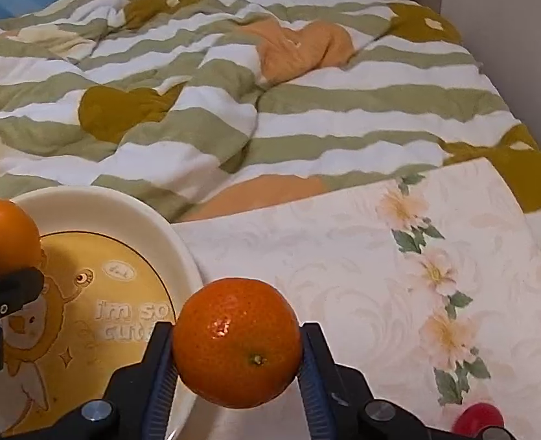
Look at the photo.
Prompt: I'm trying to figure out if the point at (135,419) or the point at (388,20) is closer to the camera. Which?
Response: The point at (135,419).

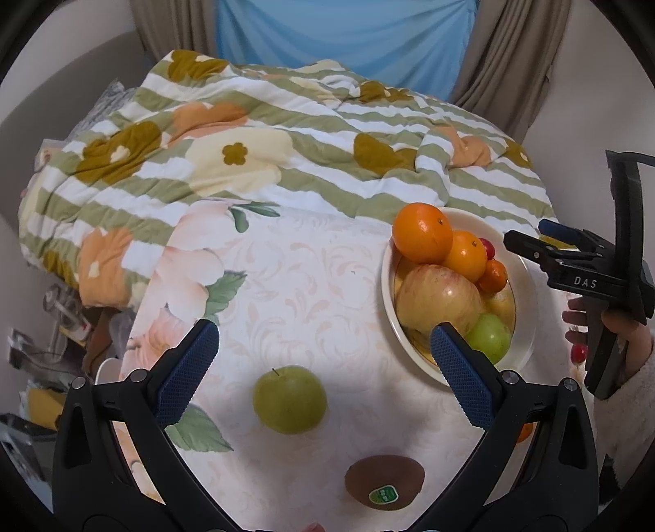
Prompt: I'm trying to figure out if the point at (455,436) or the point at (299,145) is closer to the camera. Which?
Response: The point at (455,436).

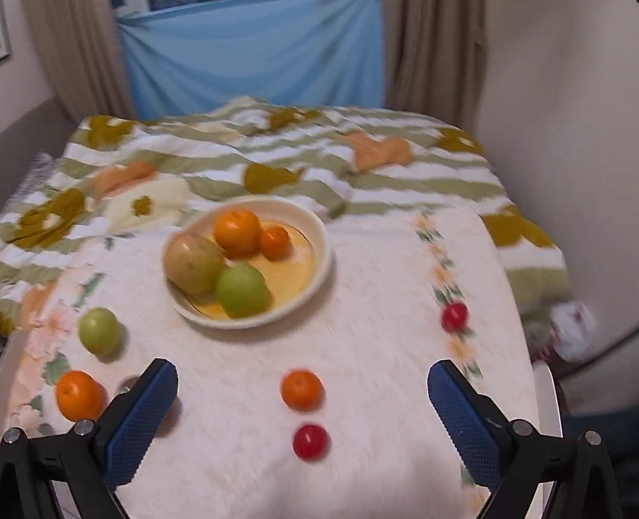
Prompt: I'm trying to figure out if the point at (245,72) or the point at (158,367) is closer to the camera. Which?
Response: The point at (158,367).

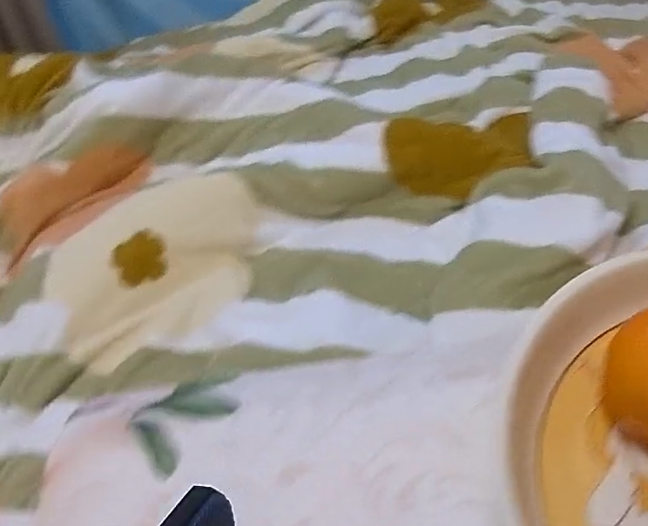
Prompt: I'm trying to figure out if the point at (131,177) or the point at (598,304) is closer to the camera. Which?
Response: The point at (598,304).

